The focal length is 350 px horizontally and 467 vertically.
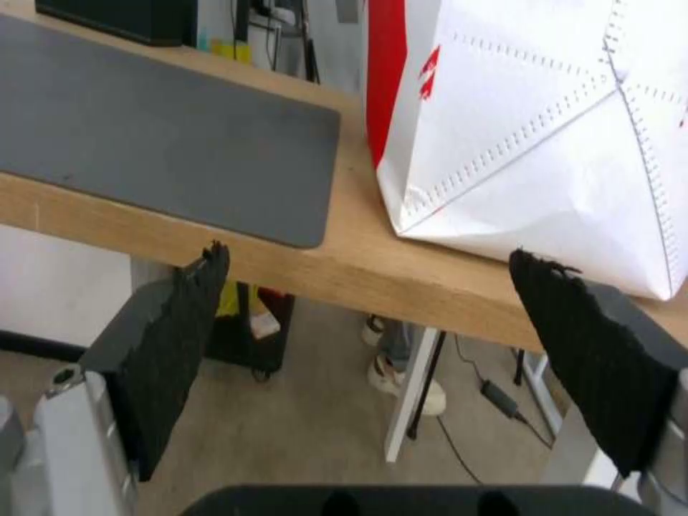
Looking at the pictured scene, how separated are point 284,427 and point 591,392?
3.484ft

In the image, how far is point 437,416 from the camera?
1253 millimetres

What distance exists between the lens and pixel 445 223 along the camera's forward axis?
22.0cm

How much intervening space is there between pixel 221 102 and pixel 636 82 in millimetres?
376

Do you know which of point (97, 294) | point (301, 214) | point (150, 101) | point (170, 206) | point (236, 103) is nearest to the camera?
point (170, 206)

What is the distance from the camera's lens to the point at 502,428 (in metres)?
1.298

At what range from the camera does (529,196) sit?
0.687ft

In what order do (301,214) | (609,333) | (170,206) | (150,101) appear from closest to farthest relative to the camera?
(609,333) → (170,206) → (301,214) → (150,101)

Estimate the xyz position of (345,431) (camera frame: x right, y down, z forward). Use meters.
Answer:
(0.003, 0.415, 1.103)

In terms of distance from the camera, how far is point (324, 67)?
2.652 metres

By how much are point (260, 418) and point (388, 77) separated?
986 millimetres

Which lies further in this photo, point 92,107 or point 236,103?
point 236,103

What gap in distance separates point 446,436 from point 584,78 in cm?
116.3

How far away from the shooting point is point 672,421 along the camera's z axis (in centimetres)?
7.4

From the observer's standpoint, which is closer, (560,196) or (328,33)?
(560,196)

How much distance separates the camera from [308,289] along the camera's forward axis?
7.58 inches

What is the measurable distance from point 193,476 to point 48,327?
24.47 inches

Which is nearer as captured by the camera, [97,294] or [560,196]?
[560,196]

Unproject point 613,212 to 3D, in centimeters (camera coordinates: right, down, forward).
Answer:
(16.3, -2.0, 20.8)

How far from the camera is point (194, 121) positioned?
0.322 meters

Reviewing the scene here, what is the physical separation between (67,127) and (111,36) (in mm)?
470

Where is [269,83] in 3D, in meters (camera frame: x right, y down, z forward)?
(-0.131, -0.226, 0.600)

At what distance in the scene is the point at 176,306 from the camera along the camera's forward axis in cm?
9.2
